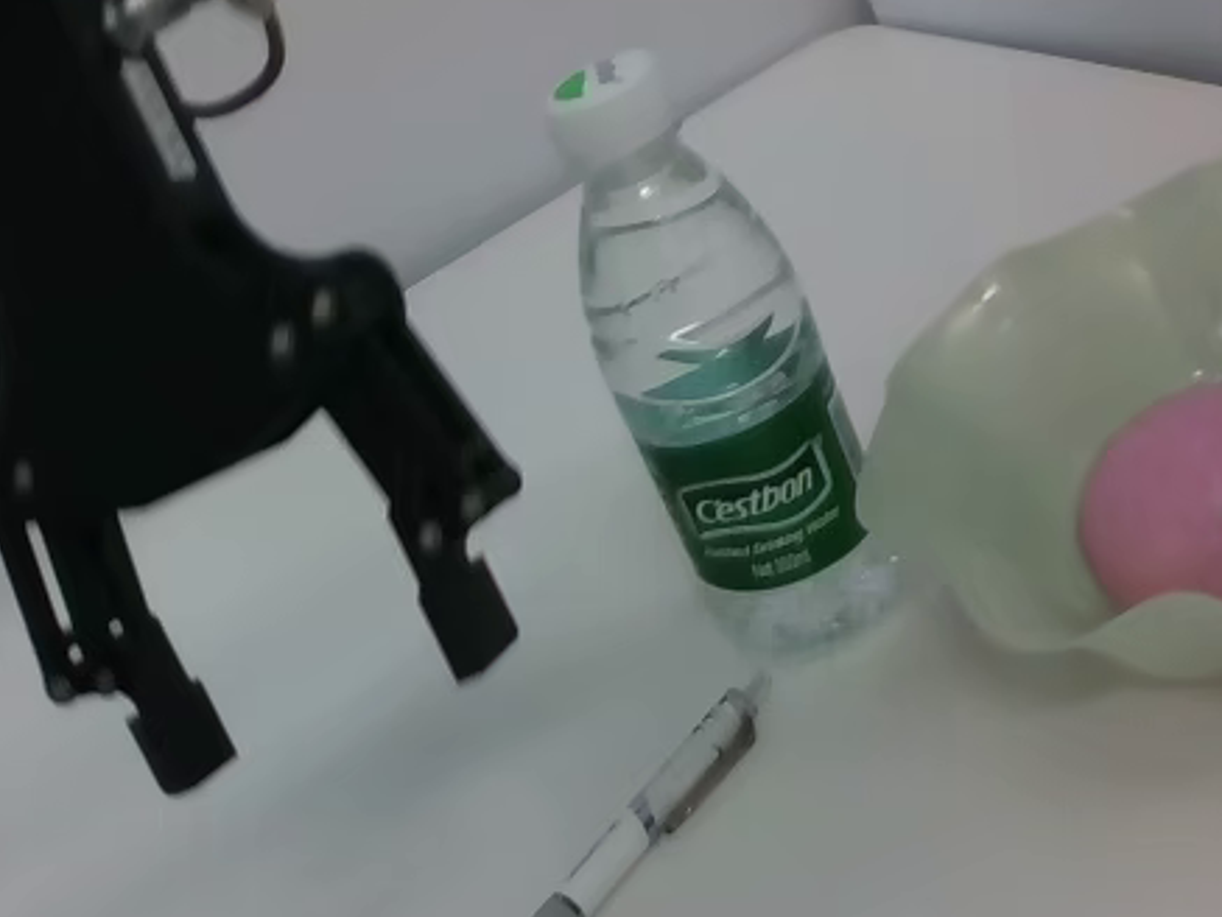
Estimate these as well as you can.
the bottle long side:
17.8cm.
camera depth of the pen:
45.4cm.
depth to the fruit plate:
47.0cm.
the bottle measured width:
5.7cm.
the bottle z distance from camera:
45.6cm.
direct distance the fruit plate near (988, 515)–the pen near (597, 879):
14.8cm.
